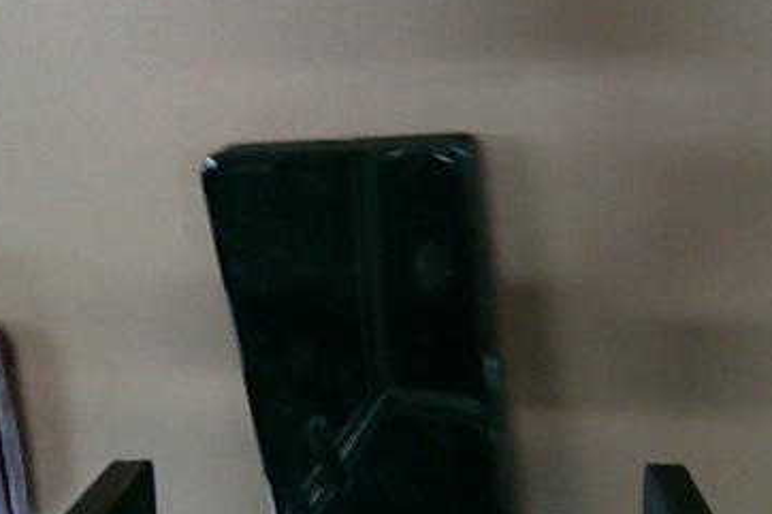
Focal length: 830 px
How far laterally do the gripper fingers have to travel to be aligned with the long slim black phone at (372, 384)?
left 0.4 in
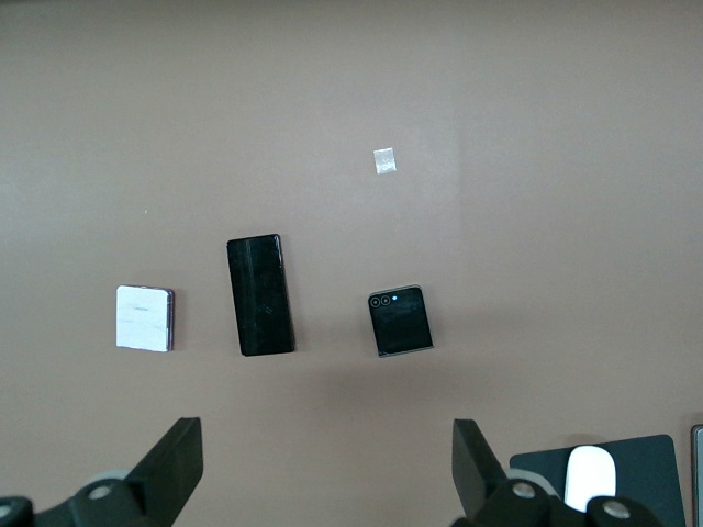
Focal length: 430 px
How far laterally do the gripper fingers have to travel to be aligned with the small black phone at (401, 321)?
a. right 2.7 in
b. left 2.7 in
a. right 2.7 in
